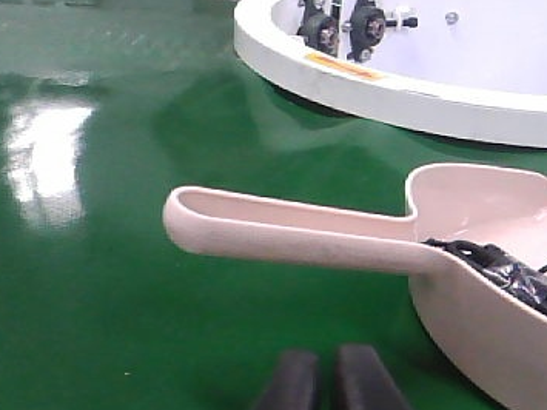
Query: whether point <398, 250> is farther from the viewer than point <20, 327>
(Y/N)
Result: N
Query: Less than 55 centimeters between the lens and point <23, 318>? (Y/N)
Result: Y
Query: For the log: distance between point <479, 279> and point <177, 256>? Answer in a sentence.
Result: They're about 19.0 centimeters apart.
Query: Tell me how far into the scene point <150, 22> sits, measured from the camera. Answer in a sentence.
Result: I'd say 92.1 centimeters.
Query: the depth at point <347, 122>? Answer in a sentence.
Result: The camera is 65.3 centimeters from point <347, 122>.
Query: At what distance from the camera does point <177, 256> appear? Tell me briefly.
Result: Close to 44.4 centimeters.
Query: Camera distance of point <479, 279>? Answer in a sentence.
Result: I'd say 31.7 centimeters.
